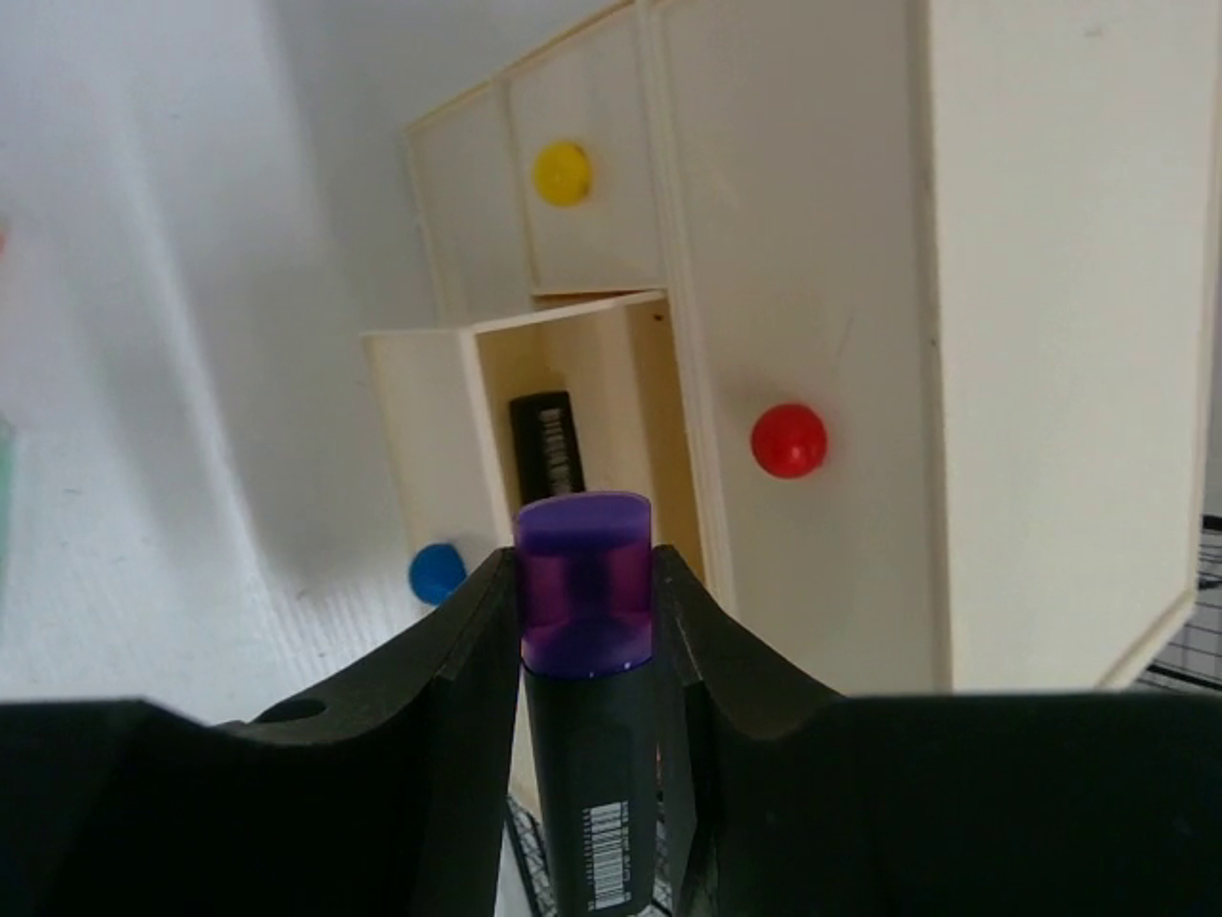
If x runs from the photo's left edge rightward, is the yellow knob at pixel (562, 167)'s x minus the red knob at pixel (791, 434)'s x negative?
yes
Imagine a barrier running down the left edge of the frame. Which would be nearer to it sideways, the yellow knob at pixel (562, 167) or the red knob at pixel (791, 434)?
the yellow knob
